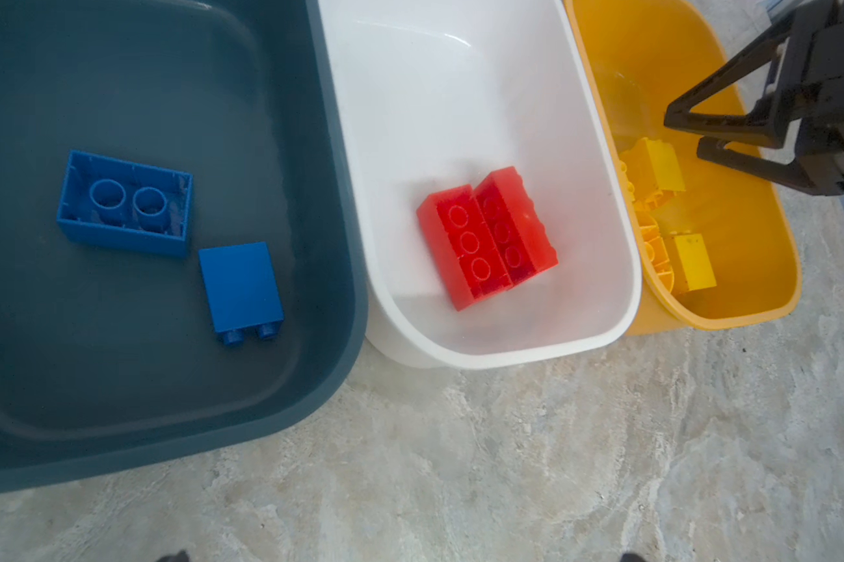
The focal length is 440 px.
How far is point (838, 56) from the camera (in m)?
0.218
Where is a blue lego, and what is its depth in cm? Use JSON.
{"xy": [121, 202], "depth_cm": 18.9}
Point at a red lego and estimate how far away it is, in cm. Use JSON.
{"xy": [469, 264], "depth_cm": 25.3}
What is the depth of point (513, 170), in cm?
26.9
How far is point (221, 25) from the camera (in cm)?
24.8
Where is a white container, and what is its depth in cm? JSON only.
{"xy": [464, 97], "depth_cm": 31.0}
